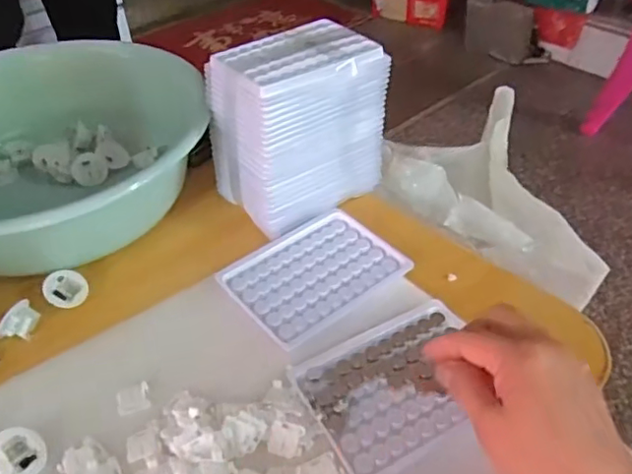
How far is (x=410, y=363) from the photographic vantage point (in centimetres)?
40.2

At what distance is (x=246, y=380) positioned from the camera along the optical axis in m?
0.402

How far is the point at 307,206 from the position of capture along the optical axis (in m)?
0.529

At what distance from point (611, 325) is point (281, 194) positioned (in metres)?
1.153

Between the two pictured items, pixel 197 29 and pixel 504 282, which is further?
pixel 197 29

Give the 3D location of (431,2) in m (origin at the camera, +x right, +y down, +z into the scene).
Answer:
(0.491, -0.996, 2.494)

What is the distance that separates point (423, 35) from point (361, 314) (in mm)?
2227

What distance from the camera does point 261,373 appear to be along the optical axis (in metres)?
0.405

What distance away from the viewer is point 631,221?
5.452 feet

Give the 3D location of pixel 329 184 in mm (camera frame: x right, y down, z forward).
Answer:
(12, -48, 539)

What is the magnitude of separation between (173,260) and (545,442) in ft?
1.212

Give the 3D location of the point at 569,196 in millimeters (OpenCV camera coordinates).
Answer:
(758, -122, 1758)

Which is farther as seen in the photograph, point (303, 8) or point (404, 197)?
point (303, 8)

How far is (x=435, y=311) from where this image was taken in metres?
0.435

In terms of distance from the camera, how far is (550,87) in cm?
214.9

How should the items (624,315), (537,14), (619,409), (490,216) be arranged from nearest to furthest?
(490,216)
(619,409)
(624,315)
(537,14)

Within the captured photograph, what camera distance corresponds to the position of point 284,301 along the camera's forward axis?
17.70 inches

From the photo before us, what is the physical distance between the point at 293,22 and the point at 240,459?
2.538 meters

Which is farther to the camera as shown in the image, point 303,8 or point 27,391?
point 303,8

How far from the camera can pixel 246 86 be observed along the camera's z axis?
449mm

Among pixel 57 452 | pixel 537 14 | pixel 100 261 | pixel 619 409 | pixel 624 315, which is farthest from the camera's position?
pixel 537 14

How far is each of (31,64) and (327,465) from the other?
46.6 centimetres

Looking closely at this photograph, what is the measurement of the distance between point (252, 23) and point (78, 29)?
4.151 ft
